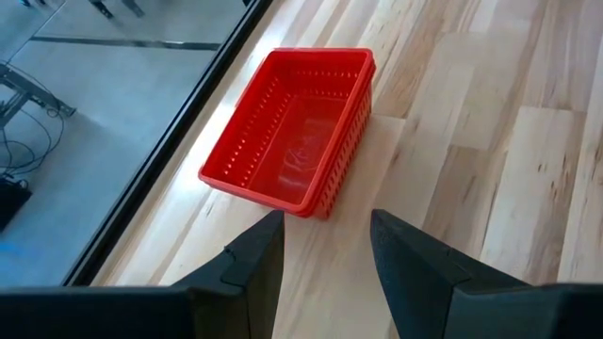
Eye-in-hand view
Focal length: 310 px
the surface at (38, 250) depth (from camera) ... 1.940 metres
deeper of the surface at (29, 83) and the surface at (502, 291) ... the surface at (29, 83)
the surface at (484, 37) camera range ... 0.308 metres
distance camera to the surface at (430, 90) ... 0.303 metres
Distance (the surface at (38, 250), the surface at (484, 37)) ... 2.580 metres
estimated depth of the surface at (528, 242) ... 0.214 metres
